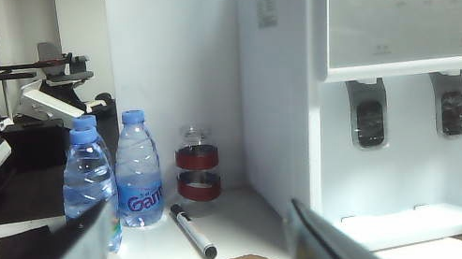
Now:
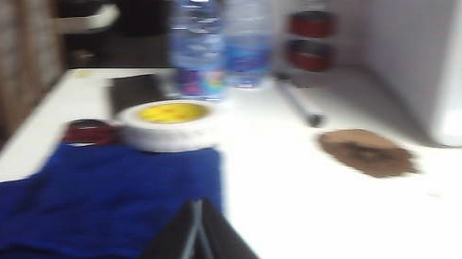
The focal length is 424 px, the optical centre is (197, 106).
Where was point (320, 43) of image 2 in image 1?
[208, 173]
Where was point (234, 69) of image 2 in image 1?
[129, 209]
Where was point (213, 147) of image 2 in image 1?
out of view
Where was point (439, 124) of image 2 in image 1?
hidden
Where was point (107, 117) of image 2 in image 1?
out of view
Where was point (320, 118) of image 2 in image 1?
[213, 249]
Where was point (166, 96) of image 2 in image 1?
hidden
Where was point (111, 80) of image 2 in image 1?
[0, 240]
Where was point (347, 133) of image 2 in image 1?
out of view
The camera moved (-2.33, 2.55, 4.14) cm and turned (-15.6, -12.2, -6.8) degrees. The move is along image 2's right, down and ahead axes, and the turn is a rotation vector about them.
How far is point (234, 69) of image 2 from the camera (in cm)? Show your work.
In image 1: (129, 209)
Lens distortion: small
Without the rotation = (129, 209) rotated by (15.6, 12.2, 6.8) degrees = (216, 88)
Parallax in y = 88 - 69 = 19 px
Pixels from centre = 88 - 106 = -18 px
Depth = (focal length * move down - pixels from centre * move ahead) / parallax = (424 * 2.55 - (-18) * 4.14) / 19 = (1081.2 - (-74.52)) / 19 = 1155.72 / 19 = 60.8 cm
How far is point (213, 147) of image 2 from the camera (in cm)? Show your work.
In image 1: out of view, so can't triangulate
Estimated depth ≈ 43.3 cm
